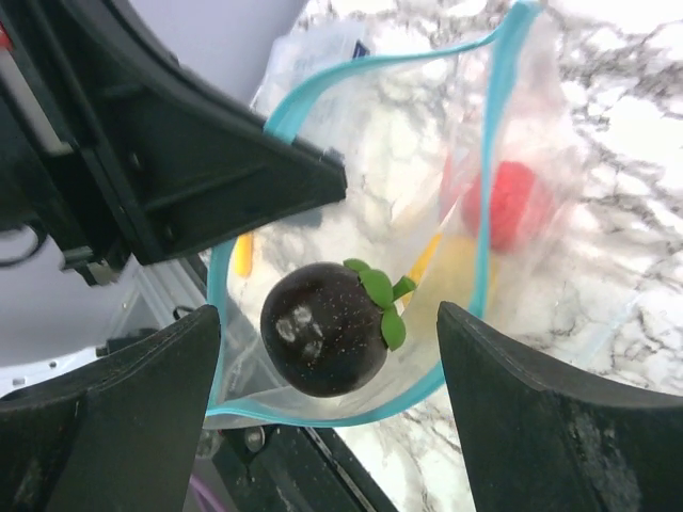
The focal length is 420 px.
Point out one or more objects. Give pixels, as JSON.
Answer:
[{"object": "zipper", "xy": [491, 128]}]

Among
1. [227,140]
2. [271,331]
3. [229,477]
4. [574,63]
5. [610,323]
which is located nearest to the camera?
[227,140]

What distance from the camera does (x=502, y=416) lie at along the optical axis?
0.088 m

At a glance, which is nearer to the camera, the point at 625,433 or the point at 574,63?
the point at 625,433

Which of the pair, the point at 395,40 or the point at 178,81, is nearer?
the point at 178,81

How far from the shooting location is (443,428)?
0.346 m

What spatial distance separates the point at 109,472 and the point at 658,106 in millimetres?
382

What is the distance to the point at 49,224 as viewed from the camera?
136mm

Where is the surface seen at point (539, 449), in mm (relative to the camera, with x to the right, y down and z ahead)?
(33, 33, 71)

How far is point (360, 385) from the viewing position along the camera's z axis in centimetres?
19.2

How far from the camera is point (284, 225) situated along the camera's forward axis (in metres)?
0.506

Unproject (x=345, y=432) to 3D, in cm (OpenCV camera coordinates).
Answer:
(0.1, 16.7, 40.1)

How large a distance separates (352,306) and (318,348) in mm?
24

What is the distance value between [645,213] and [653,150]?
0.154ft

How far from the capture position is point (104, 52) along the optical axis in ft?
0.422

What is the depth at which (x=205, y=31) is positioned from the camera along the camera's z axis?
21.87 inches

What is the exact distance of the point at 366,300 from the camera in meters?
0.191

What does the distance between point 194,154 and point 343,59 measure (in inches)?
13.38
